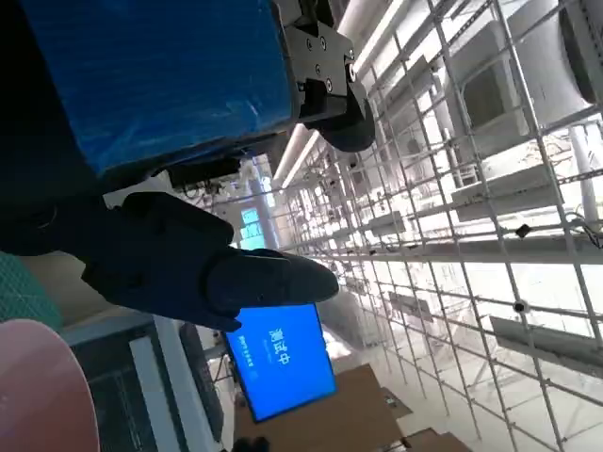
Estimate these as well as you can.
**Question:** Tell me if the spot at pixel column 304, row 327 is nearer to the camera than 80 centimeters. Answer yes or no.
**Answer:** no

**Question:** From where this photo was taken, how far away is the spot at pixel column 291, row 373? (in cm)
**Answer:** About 126.3 centimeters.

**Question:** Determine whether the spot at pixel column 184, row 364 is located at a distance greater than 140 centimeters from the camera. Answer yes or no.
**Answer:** no

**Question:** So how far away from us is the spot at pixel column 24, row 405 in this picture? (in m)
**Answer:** Somewhere near 0.290 meters.

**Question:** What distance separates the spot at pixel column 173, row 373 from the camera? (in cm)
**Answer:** I'd estimate 102.0 centimeters.

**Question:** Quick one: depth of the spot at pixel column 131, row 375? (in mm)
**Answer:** 1079 millimeters, roughly.

